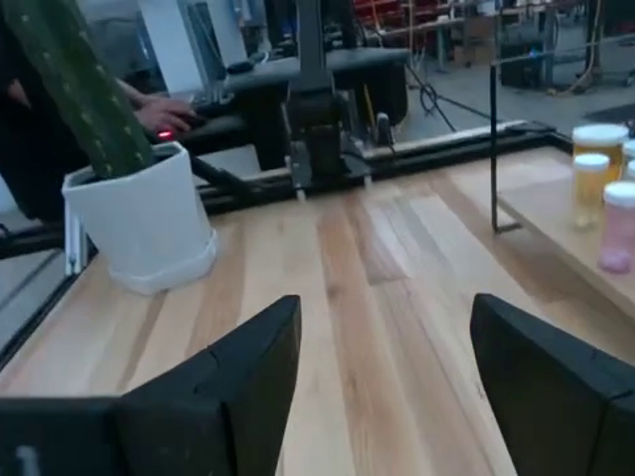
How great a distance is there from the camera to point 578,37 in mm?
4492

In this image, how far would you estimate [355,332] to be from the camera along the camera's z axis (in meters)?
0.373

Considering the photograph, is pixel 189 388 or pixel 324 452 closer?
pixel 189 388

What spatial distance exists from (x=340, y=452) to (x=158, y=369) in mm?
192

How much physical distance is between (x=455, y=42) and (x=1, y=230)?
18.408 feet

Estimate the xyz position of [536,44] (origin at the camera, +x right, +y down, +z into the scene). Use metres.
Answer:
(2.533, -2.242, 4.773)

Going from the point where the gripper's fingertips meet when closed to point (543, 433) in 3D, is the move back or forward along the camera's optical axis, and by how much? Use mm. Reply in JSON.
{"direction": "back", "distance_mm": 37}

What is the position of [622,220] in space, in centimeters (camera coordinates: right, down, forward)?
(21.1, -1.2, 28.0)

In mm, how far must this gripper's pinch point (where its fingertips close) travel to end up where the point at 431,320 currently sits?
275

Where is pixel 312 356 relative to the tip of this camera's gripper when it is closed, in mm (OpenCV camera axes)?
(-22, 79, 249)

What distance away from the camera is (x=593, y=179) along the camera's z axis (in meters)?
0.335

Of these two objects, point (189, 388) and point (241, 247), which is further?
point (241, 247)

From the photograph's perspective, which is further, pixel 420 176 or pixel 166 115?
pixel 166 115

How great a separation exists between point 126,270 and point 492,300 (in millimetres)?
478

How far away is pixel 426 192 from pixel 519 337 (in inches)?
22.08

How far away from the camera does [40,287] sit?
1.918 feet

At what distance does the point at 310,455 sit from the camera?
0.274m

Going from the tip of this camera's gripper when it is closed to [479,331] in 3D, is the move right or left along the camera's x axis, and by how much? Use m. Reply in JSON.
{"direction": "right", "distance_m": 0.019}

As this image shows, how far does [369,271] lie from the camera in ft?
1.505

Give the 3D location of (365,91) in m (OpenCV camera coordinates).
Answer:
(0.132, -0.392, 1.149)

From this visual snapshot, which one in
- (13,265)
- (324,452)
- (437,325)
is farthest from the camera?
(13,265)

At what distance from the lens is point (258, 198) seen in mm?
705

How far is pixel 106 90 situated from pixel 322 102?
284 mm

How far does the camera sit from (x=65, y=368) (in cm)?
41.5

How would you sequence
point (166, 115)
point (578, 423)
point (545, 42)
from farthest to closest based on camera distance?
point (545, 42), point (166, 115), point (578, 423)

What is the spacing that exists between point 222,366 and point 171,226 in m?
0.441

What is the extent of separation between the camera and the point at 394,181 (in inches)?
26.89
